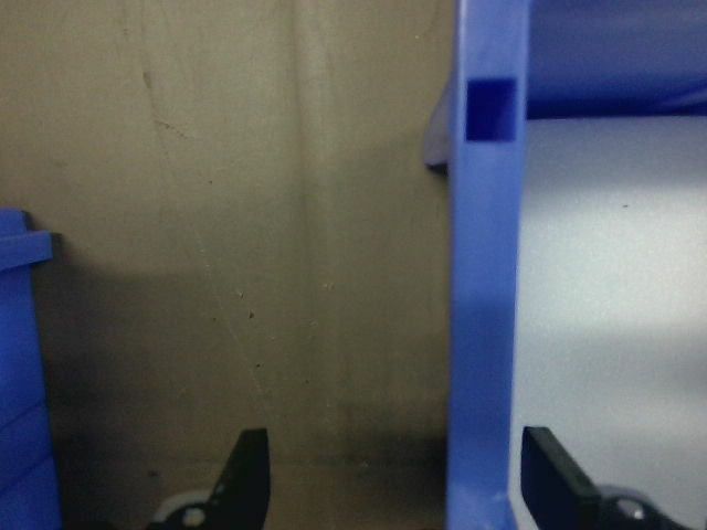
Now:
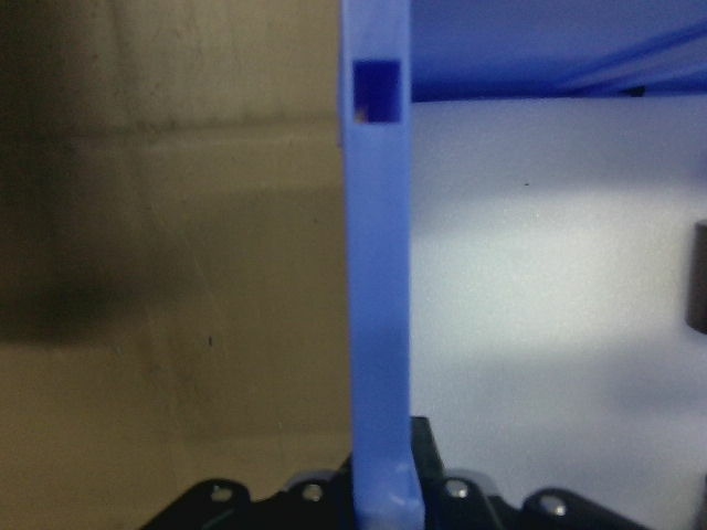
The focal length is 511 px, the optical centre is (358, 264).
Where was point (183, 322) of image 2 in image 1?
out of view
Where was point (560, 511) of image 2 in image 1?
on the gripper
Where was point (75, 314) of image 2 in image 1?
out of view
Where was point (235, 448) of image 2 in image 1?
out of view
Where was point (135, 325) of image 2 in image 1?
out of view
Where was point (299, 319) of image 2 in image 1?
out of view
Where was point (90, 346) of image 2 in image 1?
out of view
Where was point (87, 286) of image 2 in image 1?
out of view
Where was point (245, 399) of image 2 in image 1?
out of view
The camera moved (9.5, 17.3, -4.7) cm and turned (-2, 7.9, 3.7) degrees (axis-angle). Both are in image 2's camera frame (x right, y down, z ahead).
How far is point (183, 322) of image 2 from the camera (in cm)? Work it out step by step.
Match in image 1: out of view, so can't triangulate
Estimated depth: about 32.2 cm
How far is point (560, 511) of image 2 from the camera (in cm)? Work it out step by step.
Match in image 1: it moves with the camera, so can't triangulate
Estimated depth: about 10.3 cm
